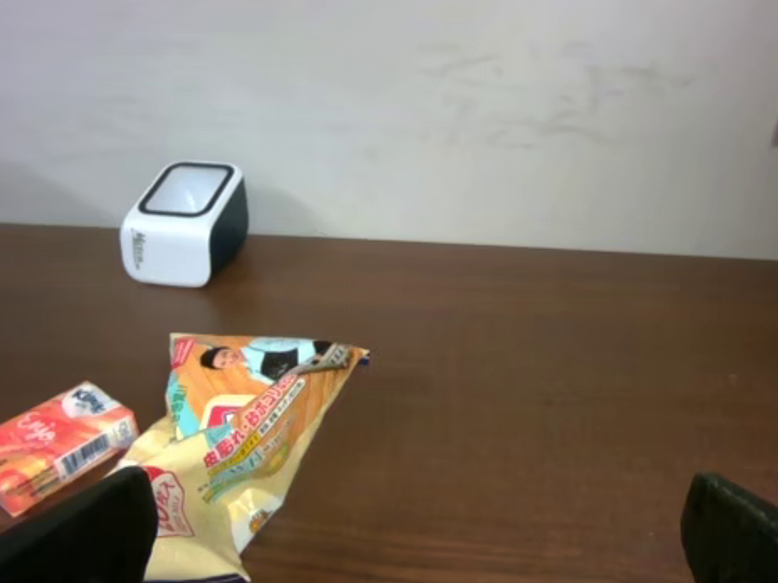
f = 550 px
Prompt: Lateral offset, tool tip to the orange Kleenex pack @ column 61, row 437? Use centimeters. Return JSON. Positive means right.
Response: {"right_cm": -20.7}

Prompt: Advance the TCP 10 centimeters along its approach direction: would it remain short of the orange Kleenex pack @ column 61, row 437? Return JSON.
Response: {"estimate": true}

